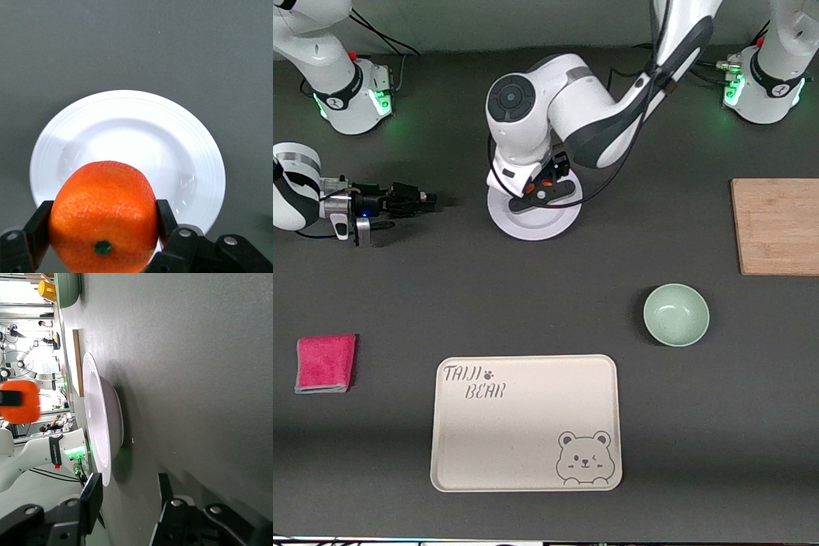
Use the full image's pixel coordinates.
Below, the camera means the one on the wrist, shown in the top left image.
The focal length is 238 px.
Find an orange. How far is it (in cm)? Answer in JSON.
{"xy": [103, 217], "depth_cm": 12.0}
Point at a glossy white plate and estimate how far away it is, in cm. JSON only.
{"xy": [125, 128], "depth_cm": 27.2}
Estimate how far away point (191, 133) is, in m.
0.251
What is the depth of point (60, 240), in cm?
12.5
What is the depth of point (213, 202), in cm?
26.9
